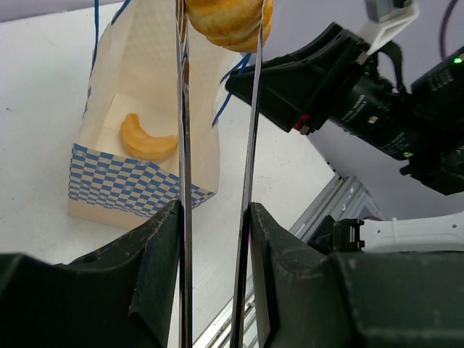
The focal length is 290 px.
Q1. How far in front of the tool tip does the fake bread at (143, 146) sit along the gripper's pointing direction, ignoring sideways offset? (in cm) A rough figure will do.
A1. 31 centimetres

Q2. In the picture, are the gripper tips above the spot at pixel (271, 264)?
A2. yes

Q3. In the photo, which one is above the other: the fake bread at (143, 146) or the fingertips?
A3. the fake bread at (143, 146)

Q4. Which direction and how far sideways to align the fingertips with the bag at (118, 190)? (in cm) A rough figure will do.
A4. left 13 centimetres

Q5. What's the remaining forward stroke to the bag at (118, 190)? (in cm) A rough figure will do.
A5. 12 centimetres

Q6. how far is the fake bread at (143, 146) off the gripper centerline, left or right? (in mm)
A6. left 155 millimetres

